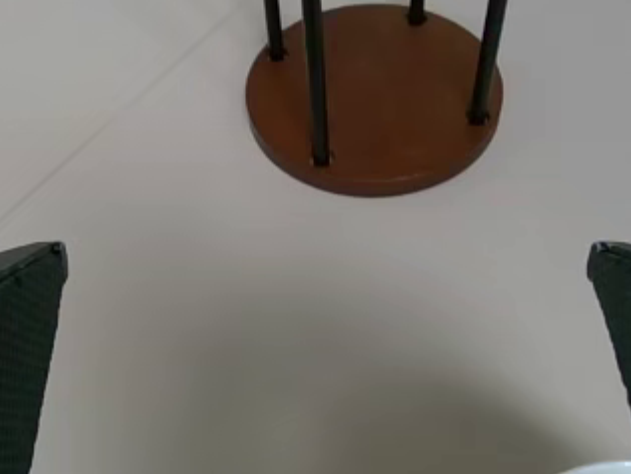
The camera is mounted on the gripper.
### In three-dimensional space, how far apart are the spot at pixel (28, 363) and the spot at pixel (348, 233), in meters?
about 0.214 meters

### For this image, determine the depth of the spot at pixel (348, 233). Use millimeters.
about 297 millimeters

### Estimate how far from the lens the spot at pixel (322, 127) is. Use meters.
about 0.286 meters

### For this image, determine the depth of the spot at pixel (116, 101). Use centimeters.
about 34.5 centimeters

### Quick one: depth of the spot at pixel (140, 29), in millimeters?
about 371 millimeters

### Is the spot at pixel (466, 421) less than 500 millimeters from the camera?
yes

